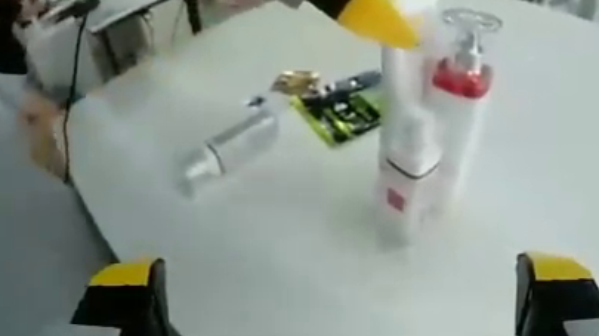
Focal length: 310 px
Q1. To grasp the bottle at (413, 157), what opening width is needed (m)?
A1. Looks like 0.04m.

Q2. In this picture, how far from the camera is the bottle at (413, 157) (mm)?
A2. Maybe 187mm.

